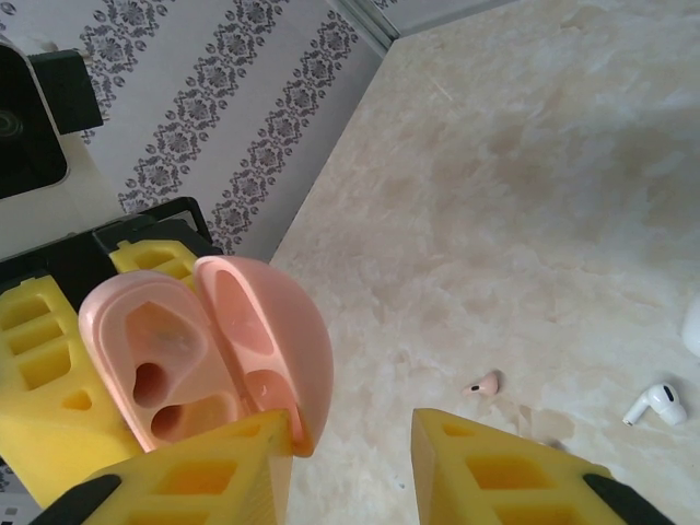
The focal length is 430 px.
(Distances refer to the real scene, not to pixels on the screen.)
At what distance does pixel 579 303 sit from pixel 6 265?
32.4 centimetres

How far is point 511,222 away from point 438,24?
0.425m

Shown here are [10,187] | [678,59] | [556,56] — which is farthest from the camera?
[556,56]

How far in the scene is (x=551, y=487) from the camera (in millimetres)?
61

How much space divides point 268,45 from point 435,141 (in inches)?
14.29

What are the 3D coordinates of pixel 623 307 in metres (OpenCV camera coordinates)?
(0.182, 0.027, 0.284)

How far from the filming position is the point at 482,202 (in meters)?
0.419

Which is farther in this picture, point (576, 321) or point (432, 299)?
point (432, 299)

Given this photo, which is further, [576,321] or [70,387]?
[576,321]

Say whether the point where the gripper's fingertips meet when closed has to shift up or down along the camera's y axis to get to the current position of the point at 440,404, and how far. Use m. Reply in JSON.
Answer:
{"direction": "down", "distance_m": 0.078}

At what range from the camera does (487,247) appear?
0.392 meters

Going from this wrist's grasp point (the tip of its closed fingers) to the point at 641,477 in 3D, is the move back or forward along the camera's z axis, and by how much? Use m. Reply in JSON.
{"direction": "forward", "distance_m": 0.145}

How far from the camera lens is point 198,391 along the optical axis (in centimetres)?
9.1

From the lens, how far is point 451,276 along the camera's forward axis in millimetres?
409

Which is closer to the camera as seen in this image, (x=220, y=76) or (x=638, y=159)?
(x=638, y=159)

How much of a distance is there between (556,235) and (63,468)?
1.142ft

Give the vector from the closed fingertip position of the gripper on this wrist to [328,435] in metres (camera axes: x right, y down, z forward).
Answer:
(-0.023, 0.136, 0.343)

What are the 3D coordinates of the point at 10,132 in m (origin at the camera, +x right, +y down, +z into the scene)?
(-0.100, -0.039, 0.125)

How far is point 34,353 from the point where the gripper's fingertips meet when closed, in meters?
0.076

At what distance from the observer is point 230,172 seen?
71.6cm

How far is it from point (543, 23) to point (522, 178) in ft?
0.677

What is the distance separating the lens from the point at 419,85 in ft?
1.992

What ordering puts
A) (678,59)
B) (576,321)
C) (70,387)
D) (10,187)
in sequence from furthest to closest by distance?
(678,59)
(576,321)
(10,187)
(70,387)

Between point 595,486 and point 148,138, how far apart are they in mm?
710

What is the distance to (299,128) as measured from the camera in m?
0.759

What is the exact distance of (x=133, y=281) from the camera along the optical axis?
0.267ft

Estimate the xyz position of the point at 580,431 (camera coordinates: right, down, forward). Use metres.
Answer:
(0.146, 0.105, 0.271)
